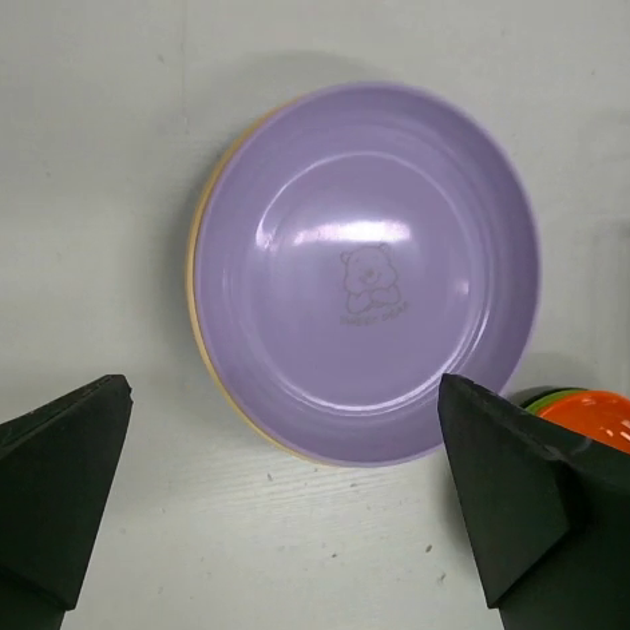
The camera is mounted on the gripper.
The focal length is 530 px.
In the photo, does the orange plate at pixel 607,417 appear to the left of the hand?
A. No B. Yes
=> A.
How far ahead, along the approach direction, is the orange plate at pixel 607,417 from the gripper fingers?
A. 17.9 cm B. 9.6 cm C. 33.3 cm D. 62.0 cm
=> B.
